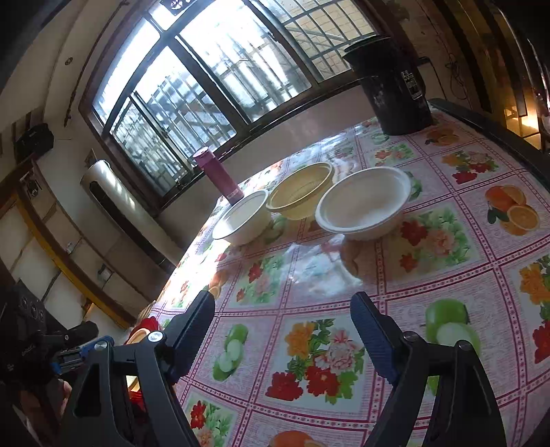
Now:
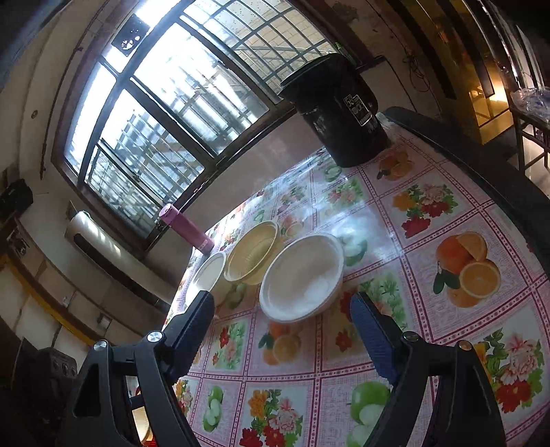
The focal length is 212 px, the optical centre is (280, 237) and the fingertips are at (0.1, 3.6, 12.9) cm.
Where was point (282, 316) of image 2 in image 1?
[344, 230]
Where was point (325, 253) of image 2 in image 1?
[389, 183]
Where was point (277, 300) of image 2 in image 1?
[336, 220]
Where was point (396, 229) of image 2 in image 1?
[447, 178]
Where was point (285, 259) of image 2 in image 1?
[345, 187]
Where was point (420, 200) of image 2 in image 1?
[467, 160]
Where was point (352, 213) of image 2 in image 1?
[404, 165]
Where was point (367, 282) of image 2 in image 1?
[425, 214]
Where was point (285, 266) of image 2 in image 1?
[344, 193]
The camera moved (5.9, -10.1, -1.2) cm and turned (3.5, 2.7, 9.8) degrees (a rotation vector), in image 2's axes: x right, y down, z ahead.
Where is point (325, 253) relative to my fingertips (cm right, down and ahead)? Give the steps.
In image 1: (389, 183)
Lens distortion: too large to triangulate
Estimated depth: about 27.9 cm
Right of the camera = (x - centre x) * depth / focal length = (325 - 280) * 27.9 / 212 = 5.9 cm
Down from the camera = (y - centre y) * depth / focal length = (253 - 237) * 27.9 / 212 = 2.1 cm
Offset = (right, down, depth) - fingertips = (5.9, 2.1, 27.9) - (0.1, 3.6, 12.9) = (5.8, -1.5, 15.0) cm
If I closed now, would that point be between the fingertips? no
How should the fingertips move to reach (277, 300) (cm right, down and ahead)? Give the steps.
In image 1: (336, 220)
Lens distortion: small
Corrected for the turn = (336, 220) rotated by (-3.5, -2.7, -9.8) degrees = (323, 225)
Shift in y = 225 - 300 = -75 px
Pixels from centre = 225 - 237 = -12 px
Depth = (focal length * move down - pixels from centre * move ahead) / shift = (212 * (-10.1) - (-12) * (-1.2)) / (-75) = (-2141.2 - 14.4) / (-75) = -2155.6 / (-75) = 28.7 cm
Right of the camera: about -0.4 cm
Down from the camera: about 8.8 cm
Offset = (right, down, depth) - fingertips = (-0.4, 8.8, 28.7) - (0.1, 3.6, 12.9) = (-0.5, 5.2, 15.8) cm
If I closed now, would that point be between the fingertips? no
